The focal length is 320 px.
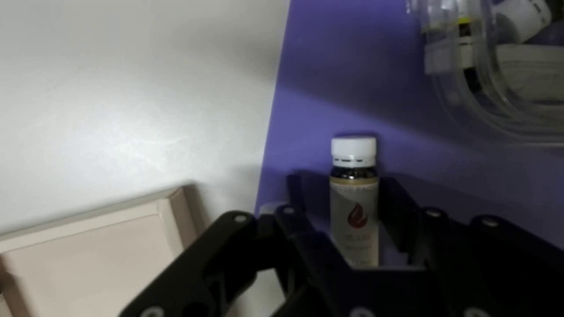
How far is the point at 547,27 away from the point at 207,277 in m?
0.195

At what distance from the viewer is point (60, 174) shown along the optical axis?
6.71 inches

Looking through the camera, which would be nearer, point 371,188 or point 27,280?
point 371,188

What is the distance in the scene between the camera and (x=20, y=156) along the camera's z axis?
0.168 m

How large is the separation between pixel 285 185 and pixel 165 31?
0.329 feet

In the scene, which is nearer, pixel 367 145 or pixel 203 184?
pixel 367 145

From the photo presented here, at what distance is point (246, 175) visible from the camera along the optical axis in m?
0.176

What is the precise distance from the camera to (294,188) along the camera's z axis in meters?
0.149

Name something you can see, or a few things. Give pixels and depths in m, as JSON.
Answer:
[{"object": "red flame label", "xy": [354, 211], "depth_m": 0.154}]

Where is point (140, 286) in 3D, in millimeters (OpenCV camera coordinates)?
(-80, 70, 179)

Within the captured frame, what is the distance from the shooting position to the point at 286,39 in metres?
0.166

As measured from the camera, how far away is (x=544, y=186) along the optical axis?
18.3 cm

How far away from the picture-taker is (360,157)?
0.502ft

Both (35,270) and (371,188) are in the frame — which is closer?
(371,188)

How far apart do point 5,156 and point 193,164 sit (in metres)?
0.096

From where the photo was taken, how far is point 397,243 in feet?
0.461

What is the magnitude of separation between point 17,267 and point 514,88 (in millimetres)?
269

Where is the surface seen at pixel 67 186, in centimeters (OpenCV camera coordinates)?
(-11.5, 1.4, 17.1)
